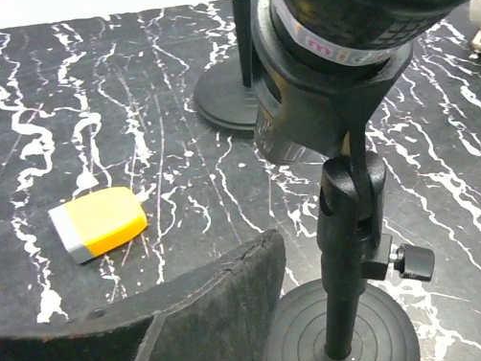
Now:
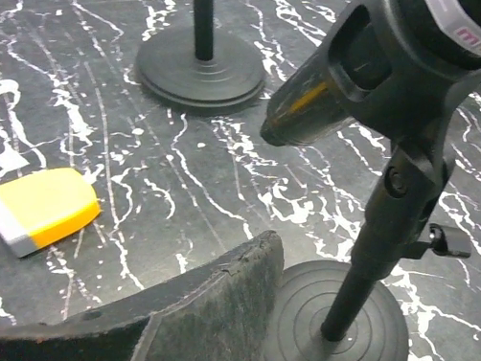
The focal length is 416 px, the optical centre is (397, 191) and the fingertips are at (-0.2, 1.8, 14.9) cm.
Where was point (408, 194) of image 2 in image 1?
[337, 212]
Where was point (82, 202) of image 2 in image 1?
[131, 216]
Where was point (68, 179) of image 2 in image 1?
[122, 196]
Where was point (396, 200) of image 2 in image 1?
[328, 218]
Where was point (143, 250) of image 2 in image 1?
[178, 261]
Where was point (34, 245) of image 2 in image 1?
[90, 253]
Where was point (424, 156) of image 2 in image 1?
[346, 173]
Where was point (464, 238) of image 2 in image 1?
[427, 259]
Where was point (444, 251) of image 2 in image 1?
[402, 272]
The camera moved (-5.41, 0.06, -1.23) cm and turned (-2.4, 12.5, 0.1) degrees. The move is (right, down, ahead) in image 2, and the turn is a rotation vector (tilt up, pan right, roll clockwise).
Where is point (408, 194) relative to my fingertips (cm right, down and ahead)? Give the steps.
In image 1: (337, 212)
Lens distortion: small
Without the rotation = (337, 212) rotated by (2.4, -12.5, -0.1) degrees = (240, 195)
Disparity in x = 240 - 408 = -168 px
Pixels from centre = 240 - 397 = -157 px
Depth = (focal length * move right - pixels from centre * move ahead) / disparity = (416 * (-5.41) - (-157) * (-1.23)) / (-168) = (-2250.56 - 193.11) / (-168) = -2443.67 / (-168) = 14.5 cm
Right of the camera = (x - centre x) * depth / focal length = (408 - 397) * 14.5 / 416 = 0.4 cm
Down from the camera = (y - centre y) * depth / focal length = (194 - 191) * 14.5 / 416 = 0.1 cm
From the fingertips = (right, down, depth) - fingertips = (0.4, 0.1, 14.5) - (-0.2, 1.8, 14.9) = (0.6, -1.7, -0.4) cm
Between the fingers? maybe
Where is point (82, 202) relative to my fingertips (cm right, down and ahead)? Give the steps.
In image 1: (131, 216)
Lens distortion: small
Without the rotation = (131, 216) rotated by (2.4, -12.5, -0.1) degrees = (-20, 202)
Disparity in x = -20 - 82 = -102 px
Pixels from centre = -20 - 397 = -417 px
Depth = (focal length * move right - pixels from centre * move ahead) / disparity = (416 * (-5.41) - (-417) * (-1.23)) / (-102) = (-2250.56 - 512.91) / (-102) = -2763.47 / (-102) = 27.1 cm
Right of the camera ≈ -20.8 cm
Down from the camera ≈ 0.7 cm
From the fingertips = (right, down, depth) - fingertips = (-20.8, 0.7, 27.1) - (-0.2, 1.8, 14.9) = (-20.6, -1.1, 12.2) cm
Between the fingers? no
